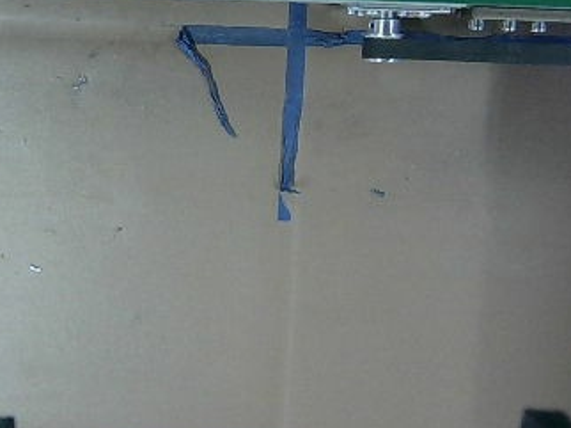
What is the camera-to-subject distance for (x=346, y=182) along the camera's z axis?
464mm

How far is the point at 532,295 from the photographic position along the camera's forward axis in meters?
0.49

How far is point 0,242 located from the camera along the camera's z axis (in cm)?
45.4

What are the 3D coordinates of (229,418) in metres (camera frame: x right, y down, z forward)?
(-0.033, 0.117, 0.487)

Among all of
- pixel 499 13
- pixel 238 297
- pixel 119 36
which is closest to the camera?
pixel 499 13

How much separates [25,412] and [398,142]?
0.26m

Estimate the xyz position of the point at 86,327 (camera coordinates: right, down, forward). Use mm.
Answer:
(-113, 65, 469)

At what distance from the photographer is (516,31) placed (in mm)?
396

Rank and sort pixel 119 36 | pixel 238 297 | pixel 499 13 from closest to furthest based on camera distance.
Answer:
pixel 499 13 → pixel 119 36 → pixel 238 297

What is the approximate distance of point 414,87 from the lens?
456mm

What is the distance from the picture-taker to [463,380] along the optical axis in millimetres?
494

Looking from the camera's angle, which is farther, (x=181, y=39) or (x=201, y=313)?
(x=201, y=313)

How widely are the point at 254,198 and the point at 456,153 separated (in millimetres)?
114

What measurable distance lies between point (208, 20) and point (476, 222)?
187mm

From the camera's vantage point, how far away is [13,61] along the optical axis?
434 mm

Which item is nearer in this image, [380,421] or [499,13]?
[499,13]

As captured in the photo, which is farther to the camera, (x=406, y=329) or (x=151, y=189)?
(x=406, y=329)

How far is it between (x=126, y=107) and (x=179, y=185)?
5.2 cm

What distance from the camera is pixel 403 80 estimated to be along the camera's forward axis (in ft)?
1.49

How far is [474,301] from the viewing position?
48.5cm

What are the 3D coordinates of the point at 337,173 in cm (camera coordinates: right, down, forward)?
(2.9, -2.3, 46.3)

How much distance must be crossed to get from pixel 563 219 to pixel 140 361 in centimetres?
25.0

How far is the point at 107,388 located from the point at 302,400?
112 mm
